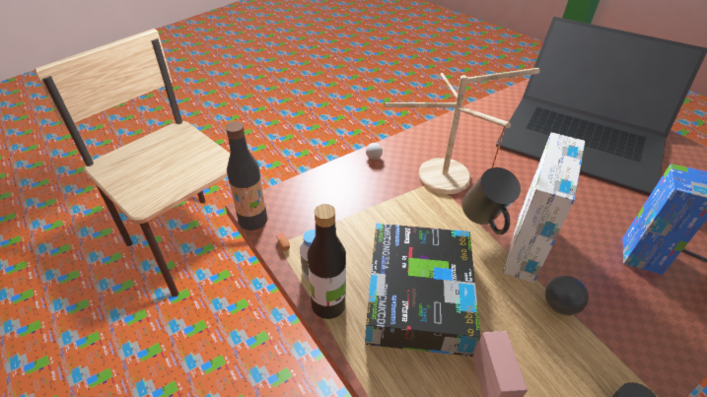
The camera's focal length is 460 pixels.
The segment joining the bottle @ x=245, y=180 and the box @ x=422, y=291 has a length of 36.8 cm.
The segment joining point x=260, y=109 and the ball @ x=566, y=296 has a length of 236.5 cm.
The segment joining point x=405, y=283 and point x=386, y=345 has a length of 10.5 cm.
